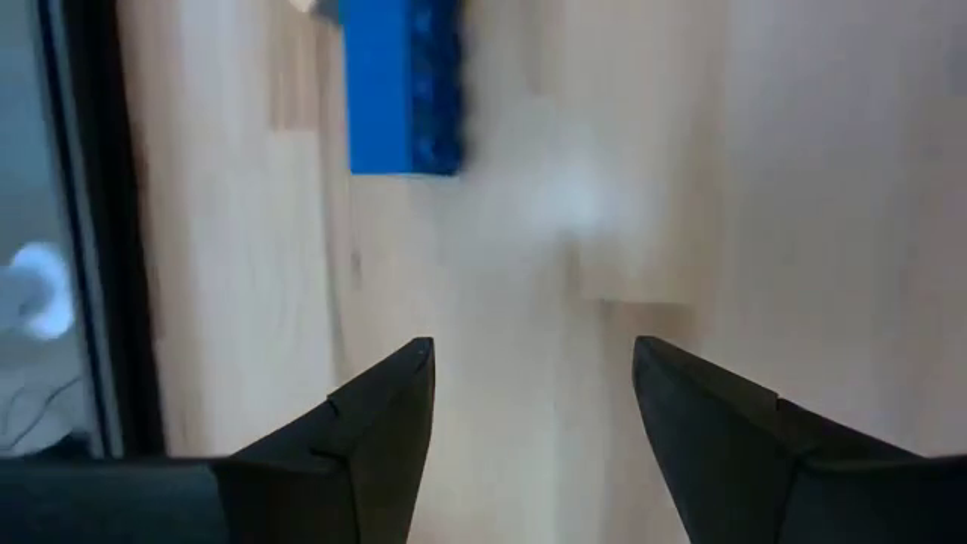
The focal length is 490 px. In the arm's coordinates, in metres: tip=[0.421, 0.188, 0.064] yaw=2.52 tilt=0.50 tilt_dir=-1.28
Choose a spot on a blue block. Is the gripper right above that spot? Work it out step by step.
Blue block: pixel (404, 83)
Where the gripper would land: (581, 329)
Error right in the picture ≈ -0.037 m
Error up in the picture ≈ 0.068 m
Picture right, in the arm's axes = (cos(yaw), sin(yaw)) = (cos(2.52), sin(2.52)) = (-0.813, 0.582)
Picture up, in the arm's axes = (-sin(yaw), cos(yaw)) = (-0.582, -0.813)
Move = error right × picture right + error up × picture up = -0.037 × (-0.813, 0.582) + 0.068 × (-0.582, -0.813) = (-0.009, -0.077) m
Goal = tip + move = (0.421, 0.188) + (-0.009, -0.077) = (0.412, 0.111) m
Length of the move = √((-0.009)² + (-0.077)²) = 0.078 m
Lined up (within 0.02 m)? 0.078 ≥ 0.02, so no
